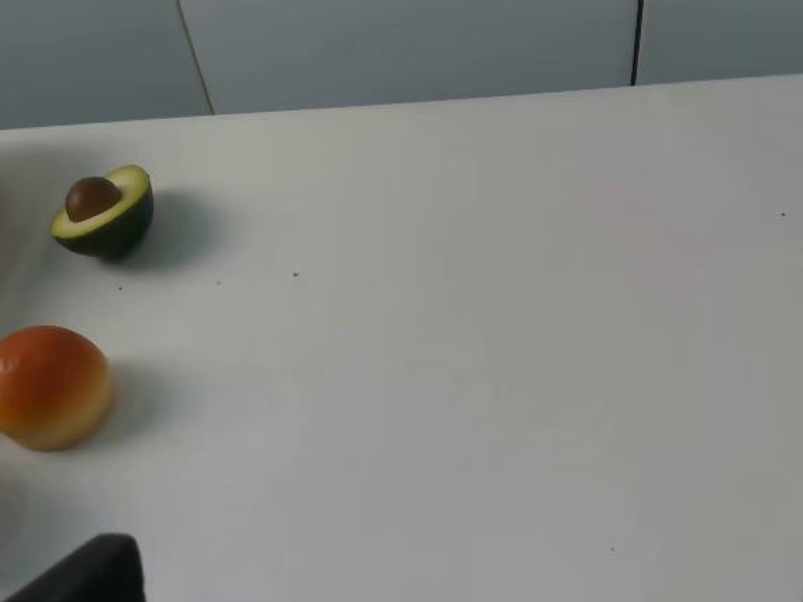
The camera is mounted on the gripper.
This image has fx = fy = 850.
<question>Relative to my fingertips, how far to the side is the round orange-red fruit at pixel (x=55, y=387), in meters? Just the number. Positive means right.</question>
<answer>-0.190</answer>
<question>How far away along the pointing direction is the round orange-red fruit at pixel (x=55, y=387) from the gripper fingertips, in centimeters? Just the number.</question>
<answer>29.1</answer>
